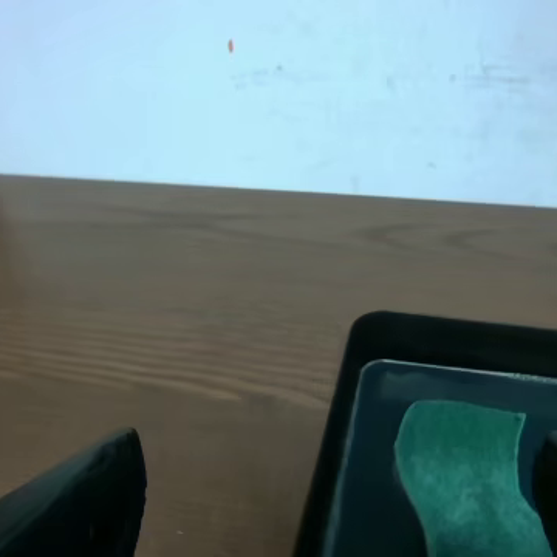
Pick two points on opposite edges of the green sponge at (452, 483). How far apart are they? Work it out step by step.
Real span ~ 5.6 cm
Endpoints: (407, 492), (517, 472)
Span in the image = sqrt((517 - 407)**2 + (492 - 472)**2) = 112 px
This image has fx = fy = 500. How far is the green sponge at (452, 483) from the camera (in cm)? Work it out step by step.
Distance = focal length * real span / span in the image = 500 * 5.6 / 112 = 25.0 cm
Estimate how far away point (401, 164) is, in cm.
57.2
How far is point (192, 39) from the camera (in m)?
0.529
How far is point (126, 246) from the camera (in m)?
0.497
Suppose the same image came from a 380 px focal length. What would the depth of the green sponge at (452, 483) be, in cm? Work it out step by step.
Distance = focal length * real span / span in the image = 380 * 5.6 / 112 = 19.0 cm
